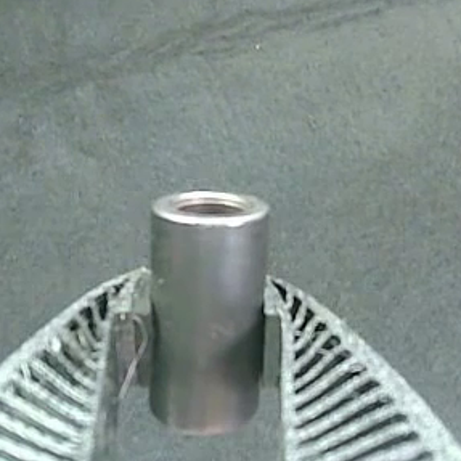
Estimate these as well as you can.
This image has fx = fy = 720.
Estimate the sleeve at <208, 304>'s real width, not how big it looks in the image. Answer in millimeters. 19
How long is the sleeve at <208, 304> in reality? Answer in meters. 0.042
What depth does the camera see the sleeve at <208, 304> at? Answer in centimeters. 11.9
